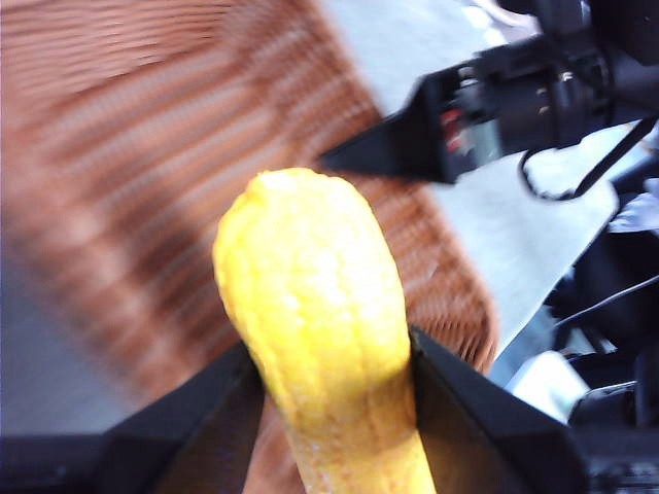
(1) How far away does pixel (327, 56) sit from the point where this was shot? Measure in metres. Answer in a sentence.
Solution: In this image, the depth of pixel (327, 56) is roughly 0.307 m.
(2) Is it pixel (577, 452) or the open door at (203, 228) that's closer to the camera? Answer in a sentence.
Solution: No open door in view, so I can't say.
(3) Pixel (449, 381) or pixel (610, 430), which one's closer? Answer in a sentence.
Solution: Comparing how far pixel (610, 430) and pixel (449, 381) are from the camera, the nearer is pixel (610, 430).
